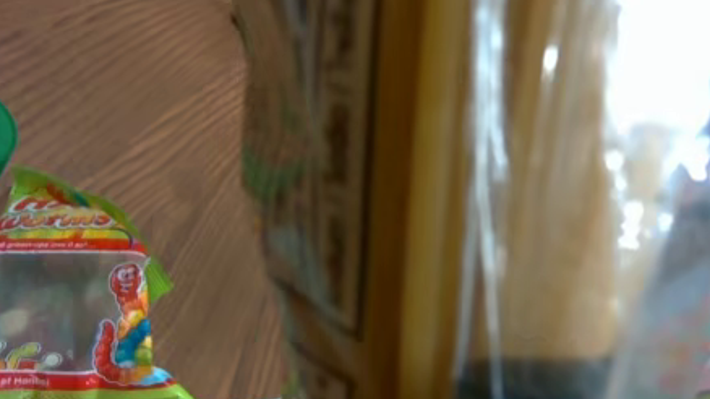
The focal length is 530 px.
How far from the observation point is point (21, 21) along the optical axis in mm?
467

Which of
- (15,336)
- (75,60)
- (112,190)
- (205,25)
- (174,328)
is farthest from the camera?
(205,25)

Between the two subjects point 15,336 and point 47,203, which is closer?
point 15,336

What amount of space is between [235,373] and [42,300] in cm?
14.9

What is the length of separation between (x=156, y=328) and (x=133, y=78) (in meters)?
0.256

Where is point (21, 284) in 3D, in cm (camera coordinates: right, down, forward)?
(-17.2, 4.5, 29.1)

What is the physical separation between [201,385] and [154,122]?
0.248m

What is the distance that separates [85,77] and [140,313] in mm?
274

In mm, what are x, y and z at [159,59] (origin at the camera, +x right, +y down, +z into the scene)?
(-196, -142, 565)

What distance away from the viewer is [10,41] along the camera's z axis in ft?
1.466

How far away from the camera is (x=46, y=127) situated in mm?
416

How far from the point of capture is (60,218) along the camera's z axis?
1.062 feet

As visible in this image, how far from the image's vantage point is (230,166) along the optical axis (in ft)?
1.752

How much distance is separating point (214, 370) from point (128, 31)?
361 millimetres

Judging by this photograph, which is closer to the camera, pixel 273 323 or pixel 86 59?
pixel 273 323

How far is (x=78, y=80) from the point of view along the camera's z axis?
1.541 ft

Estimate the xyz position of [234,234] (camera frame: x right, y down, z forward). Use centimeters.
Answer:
(-10.5, 3.1, 48.0)

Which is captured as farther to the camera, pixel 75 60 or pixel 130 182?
pixel 75 60

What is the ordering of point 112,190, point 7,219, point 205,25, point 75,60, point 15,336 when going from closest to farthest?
point 15,336 → point 7,219 → point 112,190 → point 75,60 → point 205,25

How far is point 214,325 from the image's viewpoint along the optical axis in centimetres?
40.8

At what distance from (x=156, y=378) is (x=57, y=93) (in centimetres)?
27.2

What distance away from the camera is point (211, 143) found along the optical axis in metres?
0.536

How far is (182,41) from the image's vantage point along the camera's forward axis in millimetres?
612
